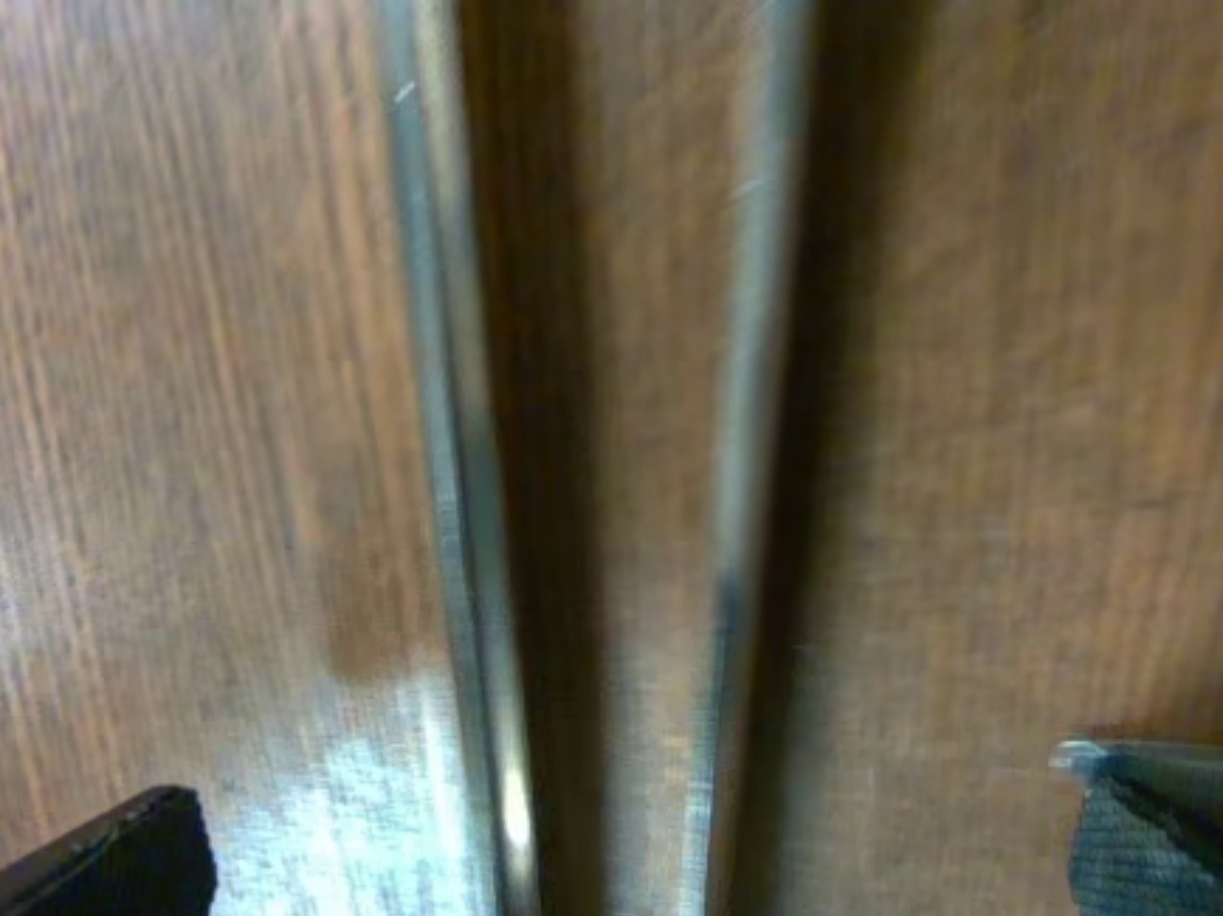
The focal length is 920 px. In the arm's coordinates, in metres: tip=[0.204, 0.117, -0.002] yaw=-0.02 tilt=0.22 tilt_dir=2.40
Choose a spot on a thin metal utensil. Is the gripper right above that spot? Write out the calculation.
Thin metal utensil: at (773, 111)
Where the gripper would land: (653, 782)
Error right in the picture ≈ 0.010 m
Error up in the picture ≈ 0.070 m
Picture right, in the arm's axes = (cos(yaw), sin(yaw)) = (cos(-0.02), sin(-0.02)) = (1.000, -0.020)
Picture up, in the arm's axes = (-sin(yaw), cos(yaw)) = (0.020, 1.000)
Move = error right × picture right + error up × picture up = 0.010 × (1.000, -0.020) + 0.070 × (0.020, 1.000) = (0.011, 0.070) m
Target = tip + move = (0.204, 0.117) + (0.011, 0.070) = (0.215, 0.187) m
Distance to move = √(0.011² + 0.070²) = 0.071 m
Lined up (within 0.02 m)? 0.071 ≥ 0.02, so no
